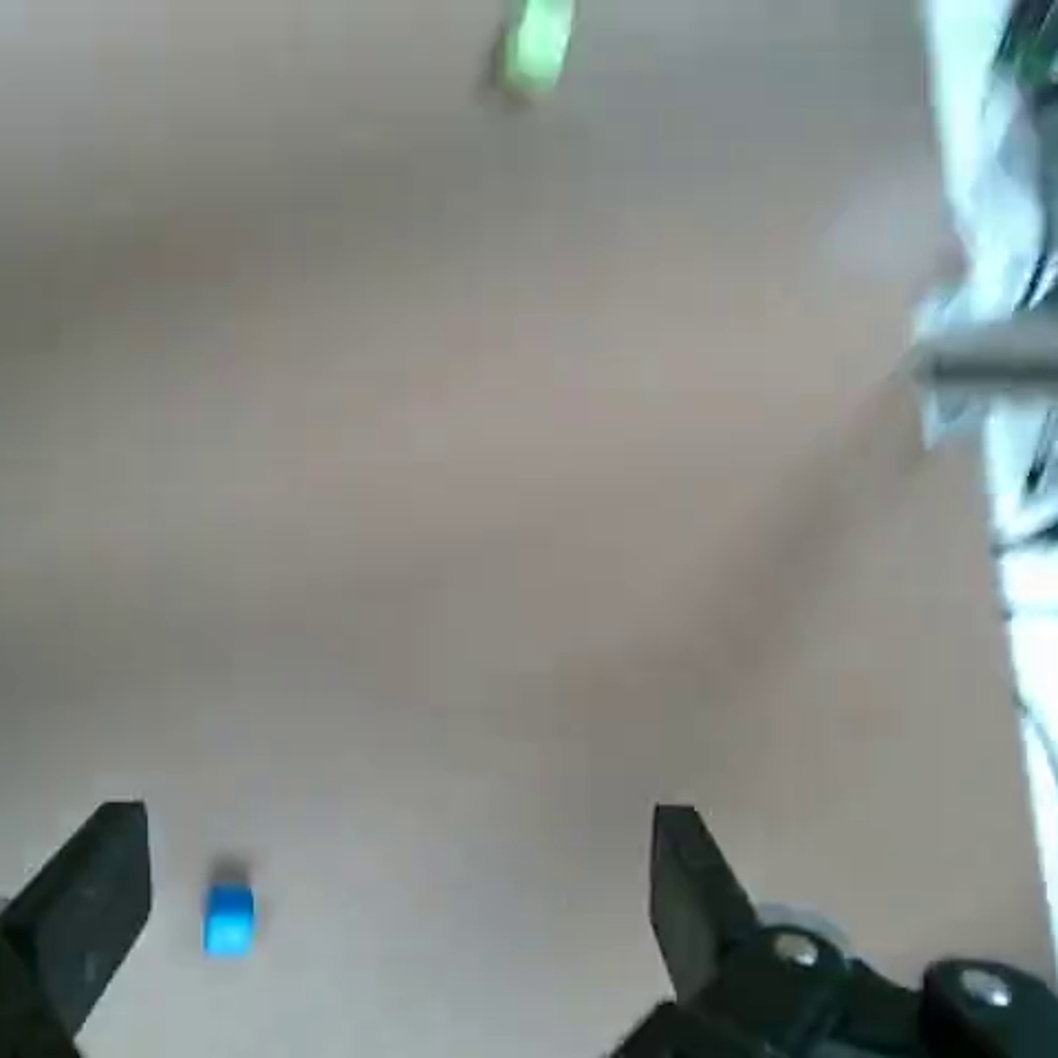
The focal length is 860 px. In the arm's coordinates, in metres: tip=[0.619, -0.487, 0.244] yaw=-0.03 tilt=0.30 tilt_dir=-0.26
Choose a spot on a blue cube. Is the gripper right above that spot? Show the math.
Blue cube: pixel (230, 924)
Spot straight below the gripper: (284, 555)
Gap right in the picture ≈ -0.034 m
Gap up in the picture ≈ -0.163 m
Picture right, in the arm's axes = (cos(yaw), sin(yaw)) = (cos(-0.03), sin(-0.03)) = (1.000, -0.030)
Picture up, in the arm's axes = (-sin(yaw), cos(yaw)) = (0.030, 1.000)
Move = gap right · picture right + gap up · picture up = -0.034 · (1.000, -0.030) + (-0.163) · (0.030, 1.000) = (-0.039, -0.162) m
Goal = tip + move = (0.619, -0.487) + (-0.039, -0.162) = (0.580, -0.649) m
Distance to move = √((-0.039)² + (-0.162)²) = 0.167 m
Lined up (within 0.02 m)? 0.167 ≥ 0.02, so no
